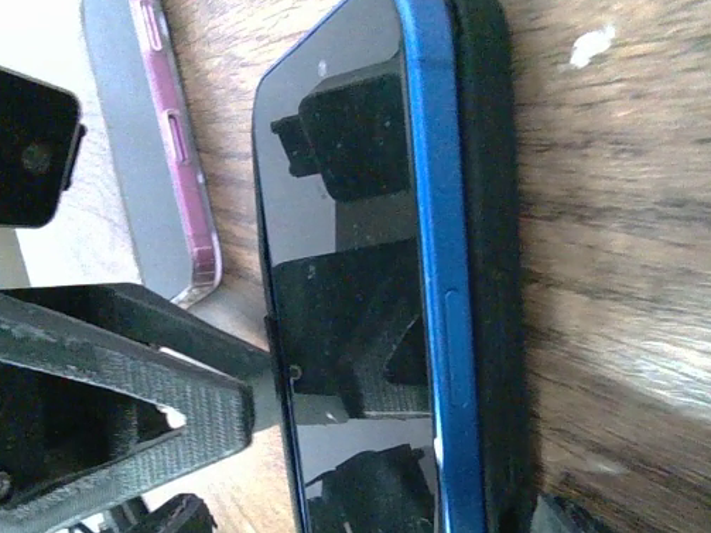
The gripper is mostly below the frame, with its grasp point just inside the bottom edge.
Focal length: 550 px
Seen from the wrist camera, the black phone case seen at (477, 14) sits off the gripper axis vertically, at 80 mm up.
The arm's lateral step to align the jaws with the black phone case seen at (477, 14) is 15 mm to the right.
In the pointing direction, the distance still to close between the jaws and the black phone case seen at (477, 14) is 23 mm.
